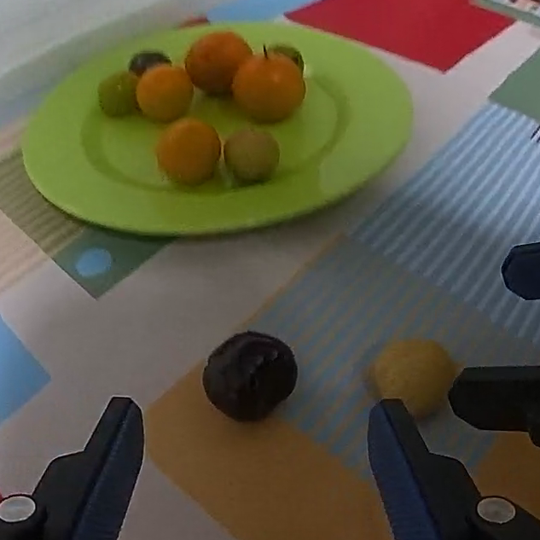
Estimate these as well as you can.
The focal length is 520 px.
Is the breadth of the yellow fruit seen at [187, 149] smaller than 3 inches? yes
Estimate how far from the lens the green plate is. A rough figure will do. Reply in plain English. The green plate sits about 10 inches away.
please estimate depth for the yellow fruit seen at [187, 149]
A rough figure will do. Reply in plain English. I'd say 9 inches.
